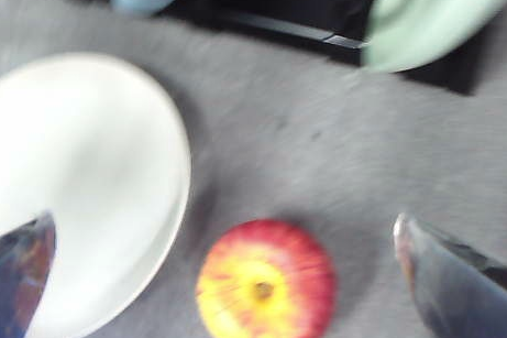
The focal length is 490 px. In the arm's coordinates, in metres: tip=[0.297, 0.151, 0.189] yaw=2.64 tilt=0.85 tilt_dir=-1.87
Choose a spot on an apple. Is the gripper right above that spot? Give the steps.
Apple: at (266, 290)
Going straight down, the gripper lands at: (281, 292)
Gap right in the image: about -0.007 m
Gap up in the image: about 0.001 m
Image right, in the arm's axes = (cos(yaw), sin(yaw)) = (cos(2.64), sin(2.64)) = (-0.877, 0.481)
Image up, in the arm's axes = (-sin(yaw), cos(yaw)) = (-0.481, -0.877)
Move = gap right * image right + gap up * image up = -0.007 * (-0.877, 0.481) + 0.001 * (-0.481, -0.877) = (0.006, -0.004) m
Target = tip + move = (0.297, 0.151) + (0.006, -0.004) = (0.303, 0.147) m
Distance to move = sqrt(0.006^2 + (-0.004)^2) = 0.007 m
Lined up (within 0.02 m)? 0.007 < 0.02, so yes
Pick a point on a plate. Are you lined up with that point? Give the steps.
Plate: at (55, 187)
Going straight down, the gripper lands at: (281, 292)
Gap right in the image: about -0.165 m
Gap up in the image: about 0.082 m
Image right, in the arm's axes = (cos(yaw), sin(yaw)) = (cos(2.64), sin(2.64)) = (-0.877, 0.481)
Image up, in the arm's axes = (-sin(yaw), cos(yaw)) = (-0.481, -0.877)
Move = gap right * image right + gap up * image up = -0.165 * (-0.877, 0.481) + 0.082 * (-0.481, -0.877) = (0.105, -0.151) m
Target = tip + move = (0.297, 0.151) + (0.105, -0.151) = (0.402, 0.000) m
Distance to move = sqrt(0.105^2 + (-0.151)^2) = 0.184 m
Lined up (within 0.02 m)? 0.184 >= 0.02, so no
